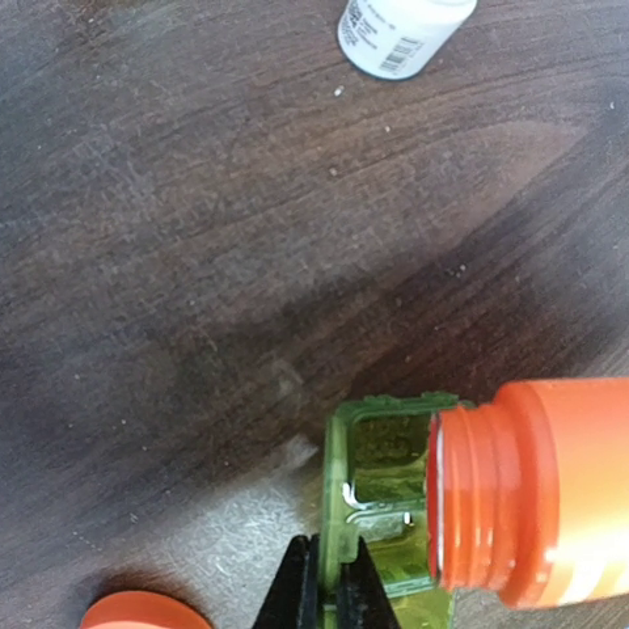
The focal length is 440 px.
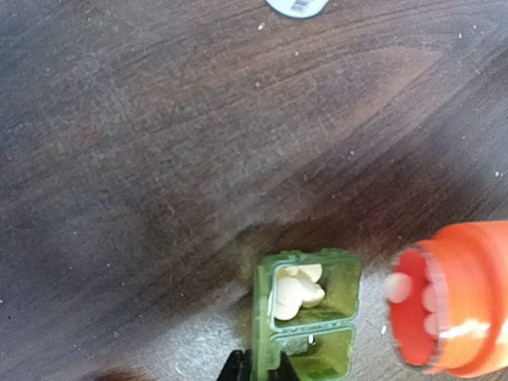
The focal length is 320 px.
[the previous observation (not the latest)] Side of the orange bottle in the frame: right.
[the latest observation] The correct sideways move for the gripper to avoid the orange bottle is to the left.
